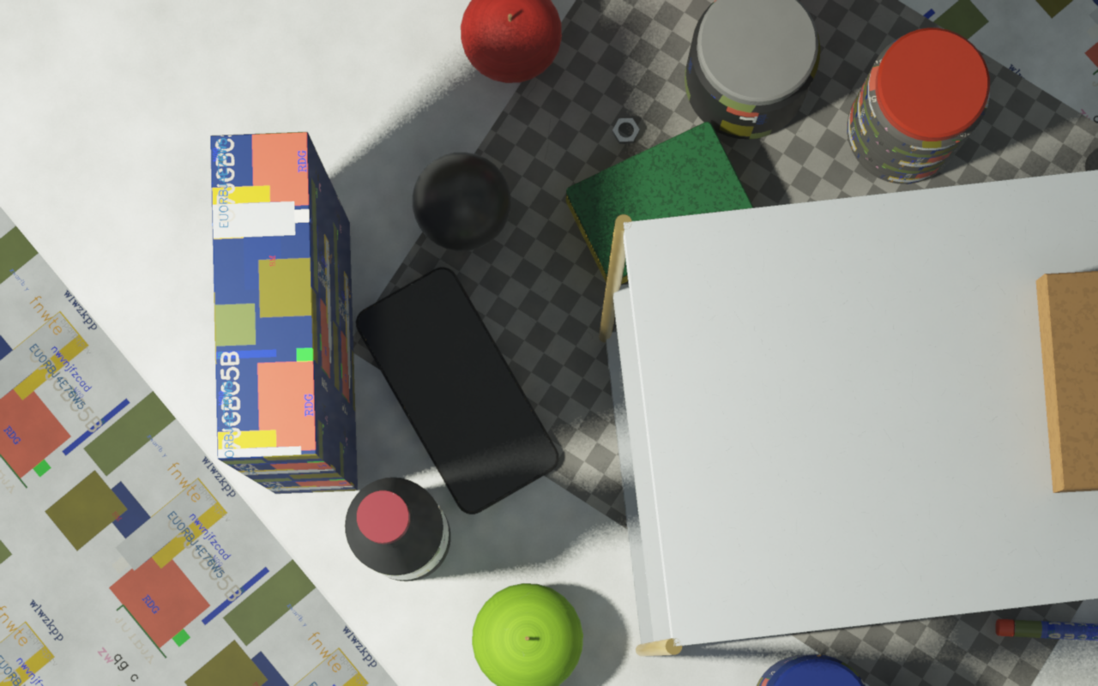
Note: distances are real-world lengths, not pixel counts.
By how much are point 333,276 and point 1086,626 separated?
0.554 meters

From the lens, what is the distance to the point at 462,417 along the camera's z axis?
162.4 centimetres

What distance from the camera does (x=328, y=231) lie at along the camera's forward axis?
1480 mm

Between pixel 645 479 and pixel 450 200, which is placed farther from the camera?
pixel 450 200

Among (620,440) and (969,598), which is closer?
(969,598)

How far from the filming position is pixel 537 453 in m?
1.621

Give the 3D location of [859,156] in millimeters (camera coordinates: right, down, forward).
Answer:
(211, -127, 1636)

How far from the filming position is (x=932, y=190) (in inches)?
47.85

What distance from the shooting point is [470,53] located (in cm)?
162.1

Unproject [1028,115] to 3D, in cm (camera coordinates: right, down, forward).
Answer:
(33.0, -15.7, 165.9)

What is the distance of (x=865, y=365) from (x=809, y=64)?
40.1 centimetres

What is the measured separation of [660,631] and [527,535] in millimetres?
247

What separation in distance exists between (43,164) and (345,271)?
23.5cm

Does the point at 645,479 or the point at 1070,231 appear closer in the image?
the point at 1070,231

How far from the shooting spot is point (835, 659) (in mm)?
1530

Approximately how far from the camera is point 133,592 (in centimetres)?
228.7

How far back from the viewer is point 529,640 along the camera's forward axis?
5.072 feet
